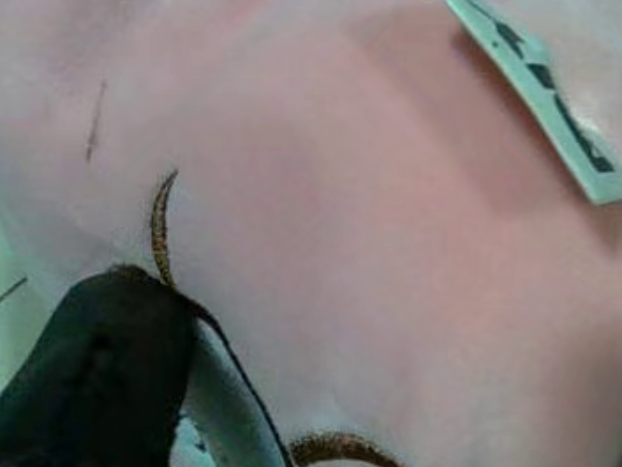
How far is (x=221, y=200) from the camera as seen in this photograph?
0.08 m

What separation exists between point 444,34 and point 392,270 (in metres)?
0.03

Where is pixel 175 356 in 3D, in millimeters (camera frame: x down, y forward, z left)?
(13, 76, 14)

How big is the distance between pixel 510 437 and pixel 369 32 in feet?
0.14

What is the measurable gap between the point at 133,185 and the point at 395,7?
3.9 centimetres

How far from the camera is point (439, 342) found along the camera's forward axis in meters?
0.07

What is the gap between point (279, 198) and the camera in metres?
0.08

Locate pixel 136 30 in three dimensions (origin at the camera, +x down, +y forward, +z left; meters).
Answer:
(-0.027, 0.097, 0.023)

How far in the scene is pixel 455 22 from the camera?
0.247 feet

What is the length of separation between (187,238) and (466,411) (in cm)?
3.8

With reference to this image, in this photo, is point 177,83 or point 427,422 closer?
point 427,422

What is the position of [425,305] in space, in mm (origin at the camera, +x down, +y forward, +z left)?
(7, 68, -11)

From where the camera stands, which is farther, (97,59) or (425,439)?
(97,59)

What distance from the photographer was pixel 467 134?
6.9 centimetres

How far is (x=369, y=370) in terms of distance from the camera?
72 mm

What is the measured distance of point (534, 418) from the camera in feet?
0.21

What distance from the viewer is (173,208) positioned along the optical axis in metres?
0.09

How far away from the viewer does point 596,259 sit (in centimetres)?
6.8

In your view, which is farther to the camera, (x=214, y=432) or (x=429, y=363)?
(x=214, y=432)

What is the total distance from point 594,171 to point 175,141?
0.05 metres

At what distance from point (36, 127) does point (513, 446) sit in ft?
0.26
